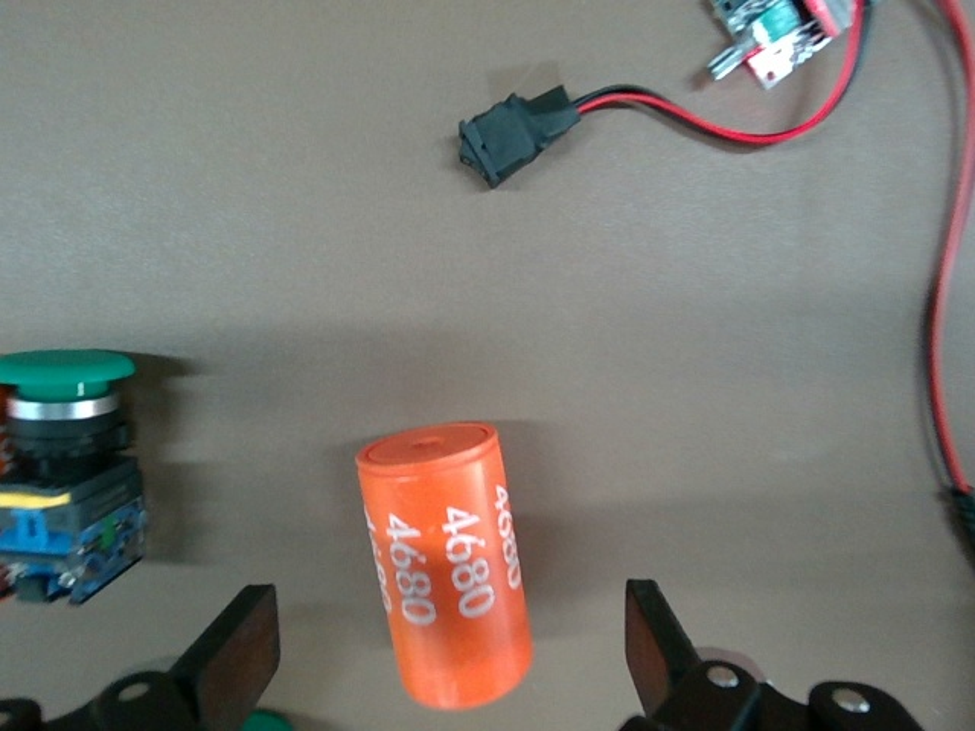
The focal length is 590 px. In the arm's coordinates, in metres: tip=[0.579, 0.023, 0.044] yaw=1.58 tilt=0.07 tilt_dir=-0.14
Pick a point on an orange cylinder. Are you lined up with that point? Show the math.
Orange cylinder: pixel (447, 565)
Spot straight below the gripper: (458, 575)
Error right in the picture ≈ -0.003 m
Error up in the picture ≈ 0.003 m
Picture right, in the arm's axes = (cos(yaw), sin(yaw)) = (cos(1.58), sin(1.58)) = (-0.009, 1.000)
Picture up, in the arm's axes = (-sin(yaw), cos(yaw)) = (-1.000, -0.009)
Move = error right × picture right + error up × picture up = -0.003 × (-0.009, 1.000) + 0.003 × (-1.000, -0.009) = (-0.003, -0.003) m
Target = tip + move = (0.579, 0.023) + (-0.003, -0.003) = (0.576, 0.020) m
Distance to move = √((-0.003)² + (-0.003)²) = 0.004 m
Lined up (within 0.02 m)? 0.004 < 0.02, so yes
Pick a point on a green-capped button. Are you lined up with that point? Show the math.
Green-capped button: pixel (63, 457)
Spot straight below the gripper: (458, 575)
Error right in the picture ≈ -0.126 m
Error up in the picture ≈ 0.033 m
Picture right, in the arm's axes = (cos(yaw), sin(yaw)) = (cos(1.58), sin(1.58)) = (-0.009, 1.000)
Picture up, in the arm's axes = (-sin(yaw), cos(yaw)) = (-1.000, -0.009)
Move = error right × picture right + error up × picture up = -0.126 × (-0.009, 1.000) + 0.033 × (-1.000, -0.009) = (-0.032, -0.126) m
Target = tip + move = (0.579, 0.023) + (-0.032, -0.126) = (0.547, -0.103) m
Distance to move = √((-0.032)² + (-0.126)²) = 0.130 m
Lined up (within 0.02 m)? 0.130 ≥ 0.02, so no
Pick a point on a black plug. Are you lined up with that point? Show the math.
Black plug: pixel (514, 131)
Spot straight below the gripper: (458, 575)
Error right in the picture ≈ 0.020 m
Error up in the picture ≈ 0.132 m
Picture right, in the arm's axes = (cos(yaw), sin(yaw)) = (cos(1.58), sin(1.58)) = (-0.009, 1.000)
Picture up, in the arm's axes = (-sin(yaw), cos(yaw)) = (-1.000, -0.009)
Move = error right × picture right + error up × picture up = 0.020 × (-0.009, 1.000) + 0.132 × (-1.000, -0.009) = (-0.132, 0.019) m
Target = tip + move = (0.579, 0.023) + (-0.132, 0.019) = (0.447, 0.042) m
Distance to move = √((-0.132)² + 0.019²) = 0.133 m
Lined up (within 0.02 m)? 0.133 ≥ 0.02, so no
